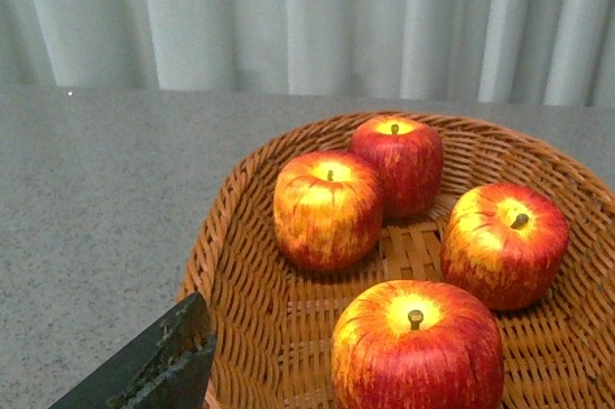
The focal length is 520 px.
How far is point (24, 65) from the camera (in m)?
0.70
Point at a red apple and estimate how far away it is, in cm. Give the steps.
Position in the image: (401, 147)
Opposite edges: (380, 116), (429, 207)
Size in pixels = √((429 - 380)² + (207 - 116)²) = 103 px
Physical size ≈ 7.4 cm
Depth = focal length × physical size / size in pixels = 520 × 7.4 / 103 = 37.4 cm
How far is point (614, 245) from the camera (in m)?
0.29
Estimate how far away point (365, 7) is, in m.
0.64
